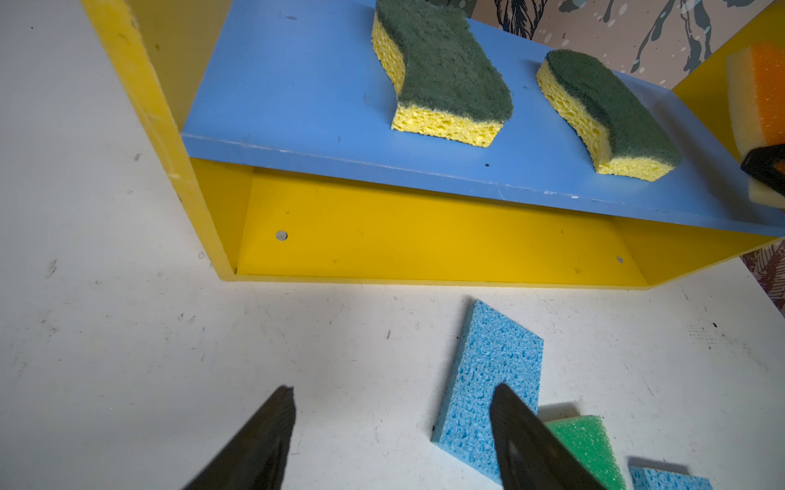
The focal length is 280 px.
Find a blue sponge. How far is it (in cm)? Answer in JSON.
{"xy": [500, 351], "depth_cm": 25.0}
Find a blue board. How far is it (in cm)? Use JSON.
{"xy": [292, 108], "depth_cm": 13.6}
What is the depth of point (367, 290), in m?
0.257
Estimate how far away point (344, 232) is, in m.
0.265
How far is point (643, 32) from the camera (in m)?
0.507
